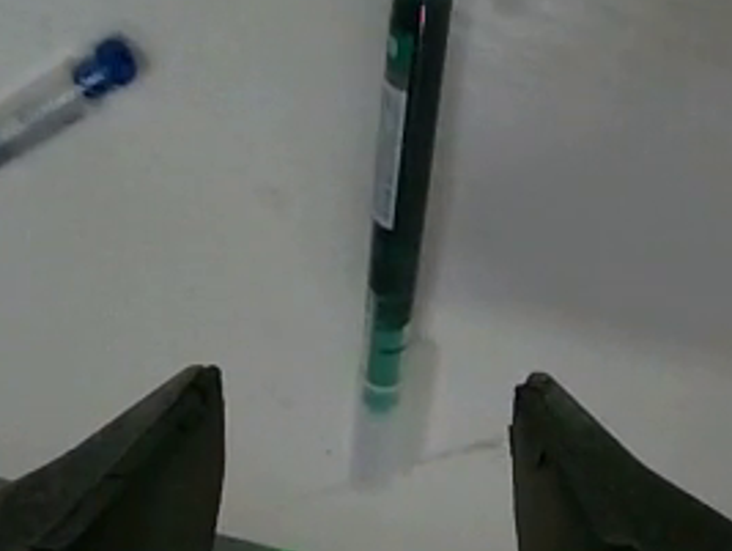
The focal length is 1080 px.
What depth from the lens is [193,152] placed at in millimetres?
196

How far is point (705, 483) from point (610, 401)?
0.040 metres

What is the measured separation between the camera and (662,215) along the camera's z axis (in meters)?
0.198

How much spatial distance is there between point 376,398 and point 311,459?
36mm

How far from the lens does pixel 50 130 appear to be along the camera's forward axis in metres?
0.193

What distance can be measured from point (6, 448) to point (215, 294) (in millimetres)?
81

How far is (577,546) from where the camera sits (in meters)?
0.090

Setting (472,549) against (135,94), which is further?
(472,549)

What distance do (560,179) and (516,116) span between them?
0.016 m

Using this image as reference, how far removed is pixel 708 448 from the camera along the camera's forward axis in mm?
246

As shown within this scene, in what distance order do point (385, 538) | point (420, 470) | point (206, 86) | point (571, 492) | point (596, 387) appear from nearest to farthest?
point (571, 492) → point (206, 86) → point (596, 387) → point (420, 470) → point (385, 538)

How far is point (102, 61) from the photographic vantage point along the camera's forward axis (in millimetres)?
178

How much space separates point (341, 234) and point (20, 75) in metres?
0.064

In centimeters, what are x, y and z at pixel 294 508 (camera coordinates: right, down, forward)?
(-1.8, 5.9, 27.5)

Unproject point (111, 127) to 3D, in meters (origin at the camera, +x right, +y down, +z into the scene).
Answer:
(-0.045, -0.026, 0.193)

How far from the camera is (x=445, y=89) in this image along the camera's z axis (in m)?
0.182

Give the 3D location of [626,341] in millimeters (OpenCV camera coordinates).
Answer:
(54, 14, 223)

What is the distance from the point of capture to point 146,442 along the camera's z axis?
0.113 m

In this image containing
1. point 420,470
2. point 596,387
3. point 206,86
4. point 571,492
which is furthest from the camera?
point 420,470

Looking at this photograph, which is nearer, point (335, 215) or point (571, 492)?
point (571, 492)

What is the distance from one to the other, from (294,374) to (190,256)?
3.9 centimetres

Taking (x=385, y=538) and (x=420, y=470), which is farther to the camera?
(x=385, y=538)

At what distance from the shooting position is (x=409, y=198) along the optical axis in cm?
19.4
